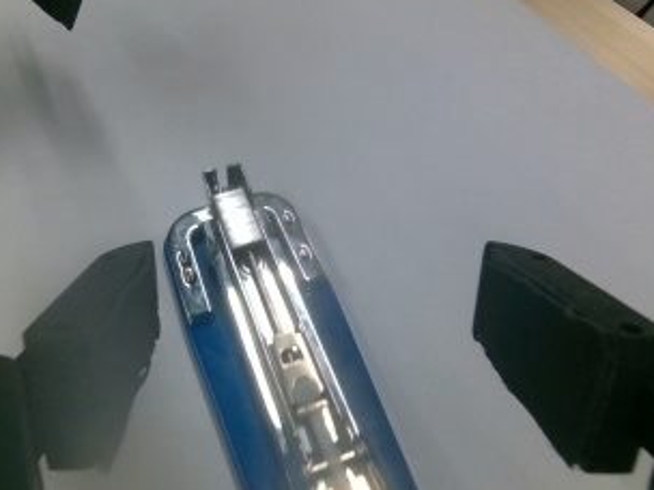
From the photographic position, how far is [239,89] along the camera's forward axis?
0.251 m

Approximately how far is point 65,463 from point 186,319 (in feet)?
0.346

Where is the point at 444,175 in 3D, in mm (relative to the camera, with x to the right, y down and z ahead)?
(55, -33, 228)

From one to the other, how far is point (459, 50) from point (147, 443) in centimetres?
26.4

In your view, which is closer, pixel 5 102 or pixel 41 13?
pixel 5 102

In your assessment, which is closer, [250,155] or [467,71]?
[250,155]

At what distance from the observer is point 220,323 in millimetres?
161

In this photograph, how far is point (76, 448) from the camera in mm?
63

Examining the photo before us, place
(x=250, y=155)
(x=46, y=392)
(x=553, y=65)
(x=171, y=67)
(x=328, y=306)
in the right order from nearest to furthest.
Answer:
1. (x=46, y=392)
2. (x=328, y=306)
3. (x=250, y=155)
4. (x=171, y=67)
5. (x=553, y=65)

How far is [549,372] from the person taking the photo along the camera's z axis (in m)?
0.082

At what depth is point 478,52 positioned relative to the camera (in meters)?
0.285

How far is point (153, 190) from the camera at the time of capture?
0.680 ft

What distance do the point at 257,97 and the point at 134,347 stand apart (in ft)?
0.637

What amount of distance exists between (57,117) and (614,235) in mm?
271

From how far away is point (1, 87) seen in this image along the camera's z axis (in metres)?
0.235

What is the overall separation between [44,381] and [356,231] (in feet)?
0.510

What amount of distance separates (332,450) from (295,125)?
0.162 m

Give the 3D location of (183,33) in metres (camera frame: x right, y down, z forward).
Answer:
(-0.087, -0.129, 0.274)

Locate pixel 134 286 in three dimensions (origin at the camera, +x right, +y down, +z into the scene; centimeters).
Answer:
(-3.4, 0.7, 7.9)

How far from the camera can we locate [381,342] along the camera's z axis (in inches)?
7.01

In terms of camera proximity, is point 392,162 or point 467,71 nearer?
point 392,162

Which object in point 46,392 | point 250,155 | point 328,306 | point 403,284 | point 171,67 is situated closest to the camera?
point 46,392

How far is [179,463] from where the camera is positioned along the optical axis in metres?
0.147
